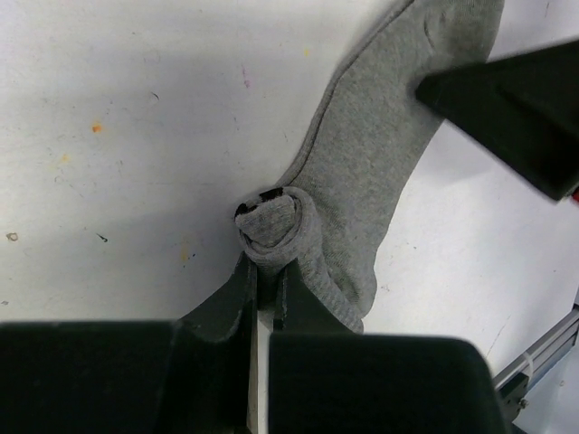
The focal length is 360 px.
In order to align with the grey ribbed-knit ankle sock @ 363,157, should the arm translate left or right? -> Right, judging by the image.
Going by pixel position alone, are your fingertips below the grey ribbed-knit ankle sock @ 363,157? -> Yes.
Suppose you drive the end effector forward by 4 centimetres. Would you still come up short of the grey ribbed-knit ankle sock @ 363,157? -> yes
